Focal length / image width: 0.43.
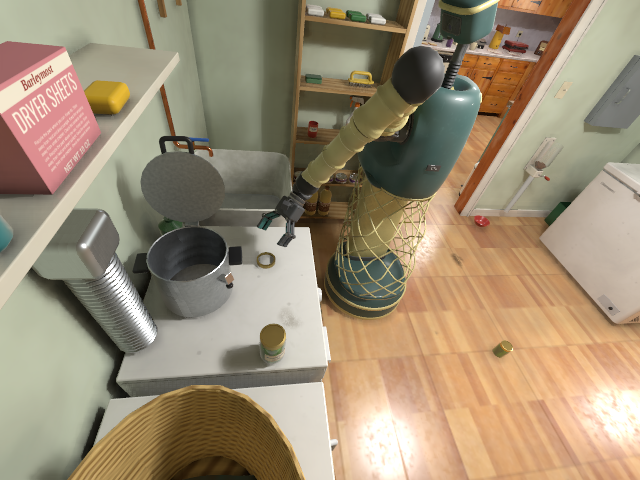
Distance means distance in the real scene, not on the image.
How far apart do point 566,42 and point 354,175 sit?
61.95 inches

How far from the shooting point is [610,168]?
7.116 feet

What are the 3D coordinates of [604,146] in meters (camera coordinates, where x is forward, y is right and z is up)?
(2.521, 2.460, 0.808)

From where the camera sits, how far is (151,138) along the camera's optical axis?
1.074m

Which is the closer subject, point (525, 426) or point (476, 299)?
point (525, 426)

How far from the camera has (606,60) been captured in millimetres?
1996

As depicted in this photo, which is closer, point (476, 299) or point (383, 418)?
point (383, 418)

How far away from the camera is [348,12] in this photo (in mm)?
1538

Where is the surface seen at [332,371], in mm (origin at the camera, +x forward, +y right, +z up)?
(1689, 72, -762)

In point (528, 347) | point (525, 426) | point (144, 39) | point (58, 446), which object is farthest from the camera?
point (528, 347)

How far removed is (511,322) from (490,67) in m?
4.148

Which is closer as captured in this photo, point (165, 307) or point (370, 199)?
point (165, 307)

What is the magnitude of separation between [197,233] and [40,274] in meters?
0.433

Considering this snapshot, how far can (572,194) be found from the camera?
114.27 inches

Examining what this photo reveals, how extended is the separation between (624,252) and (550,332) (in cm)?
78.4

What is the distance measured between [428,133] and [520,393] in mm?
1657

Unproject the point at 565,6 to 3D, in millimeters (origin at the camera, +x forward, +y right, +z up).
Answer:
(4242, 3572, 3397)

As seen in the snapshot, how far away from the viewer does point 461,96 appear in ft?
3.451

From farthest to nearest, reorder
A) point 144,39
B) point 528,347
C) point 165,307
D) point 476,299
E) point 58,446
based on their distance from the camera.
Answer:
point 476,299, point 528,347, point 144,39, point 165,307, point 58,446

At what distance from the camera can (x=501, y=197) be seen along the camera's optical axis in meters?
2.816

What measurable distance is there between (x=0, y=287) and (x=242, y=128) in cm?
198.3

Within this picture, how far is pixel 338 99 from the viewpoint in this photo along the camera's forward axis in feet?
6.470

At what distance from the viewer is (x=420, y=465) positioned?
142.7 cm
